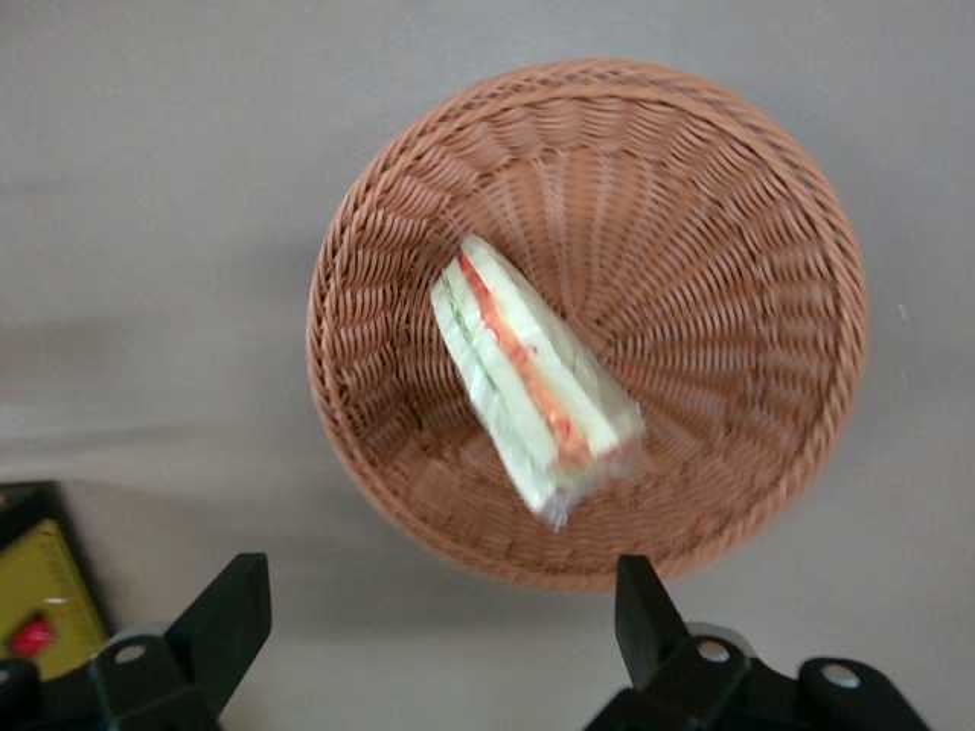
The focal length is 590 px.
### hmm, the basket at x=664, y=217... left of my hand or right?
right

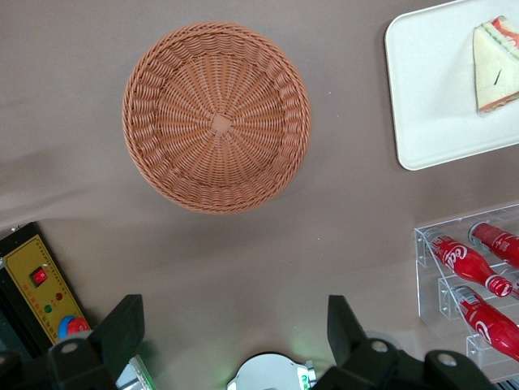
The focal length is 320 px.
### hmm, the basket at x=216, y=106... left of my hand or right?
left

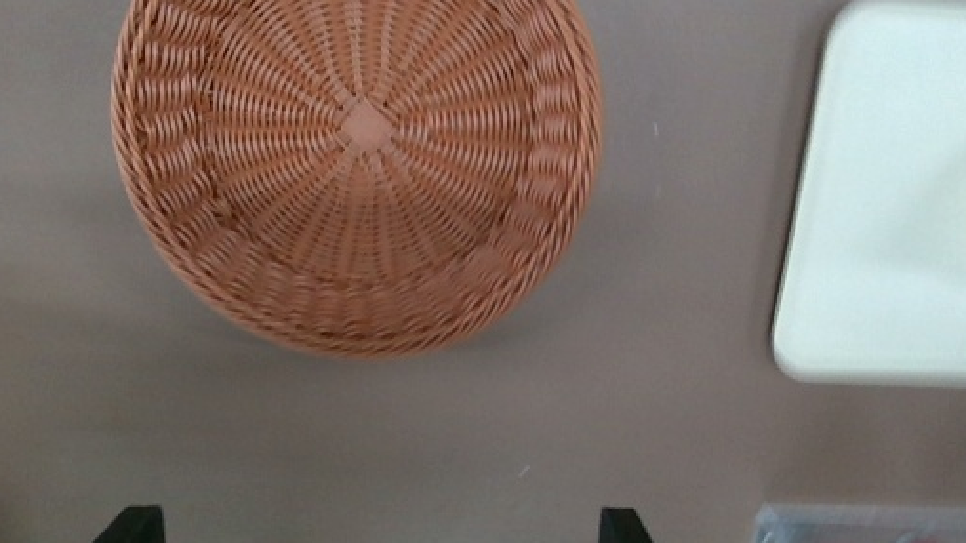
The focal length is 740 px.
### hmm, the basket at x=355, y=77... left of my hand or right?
left

